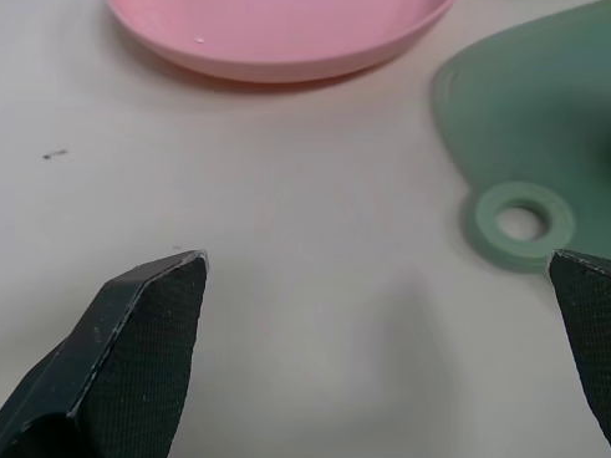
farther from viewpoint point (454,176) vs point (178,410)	Point (454,176)
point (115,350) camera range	6.6 cm
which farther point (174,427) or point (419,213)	Point (419,213)
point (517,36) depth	24.1 cm
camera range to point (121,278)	8.1 cm
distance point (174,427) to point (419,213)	12.5 cm
